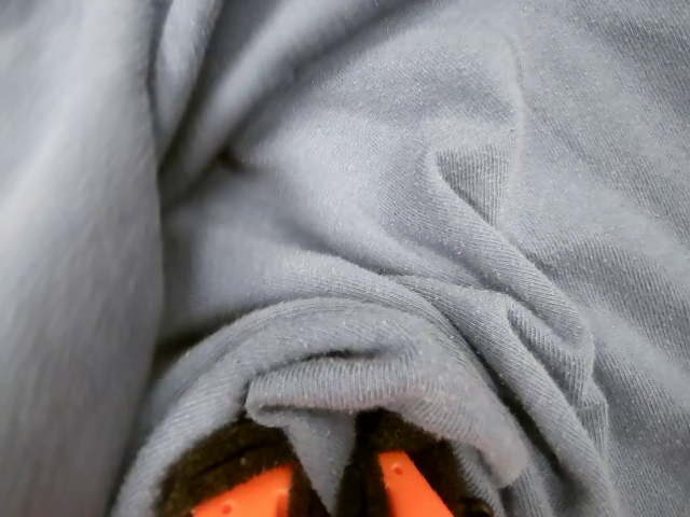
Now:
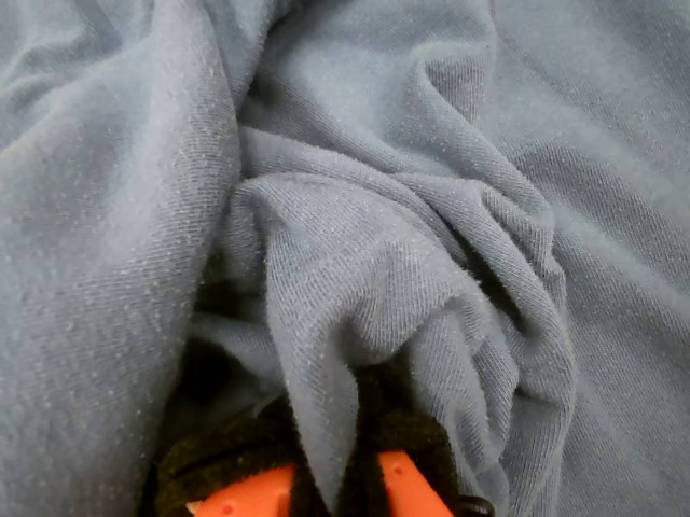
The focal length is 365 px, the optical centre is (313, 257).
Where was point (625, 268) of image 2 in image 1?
[675, 389]
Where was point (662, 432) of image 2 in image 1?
out of view
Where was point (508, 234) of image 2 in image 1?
[543, 360]
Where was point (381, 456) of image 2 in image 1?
on the gripper
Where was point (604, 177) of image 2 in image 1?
[652, 280]
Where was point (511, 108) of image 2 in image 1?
[540, 194]
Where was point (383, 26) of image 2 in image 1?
[384, 97]
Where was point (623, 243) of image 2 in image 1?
[673, 357]
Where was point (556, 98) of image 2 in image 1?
[595, 182]
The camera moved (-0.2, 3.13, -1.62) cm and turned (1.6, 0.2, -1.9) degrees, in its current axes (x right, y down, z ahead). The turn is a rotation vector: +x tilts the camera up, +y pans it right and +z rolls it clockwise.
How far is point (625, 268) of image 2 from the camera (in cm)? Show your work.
Match in image 1: (675, 389)
Lens distortion: small
Without the rotation = (675, 389) rotated by (-1.6, -0.2, 1.9) degrees = (672, 412)
Parallax in y = 412 - 268 = 144 px
Pixels from centre = 412 - 257 = 155 px
Depth = (focal length * move down - pixels from centre * move ahead) / parallax = (365 * 3.13 - 155 * (-1.62)) / 144 = (1142.45 - (-251.1)) / 144 = 1393.55 / 144 = 9.7 cm
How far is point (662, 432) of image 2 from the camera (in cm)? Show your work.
Match in image 1: out of view, so can't triangulate
Estimated depth ~ 9.2 cm
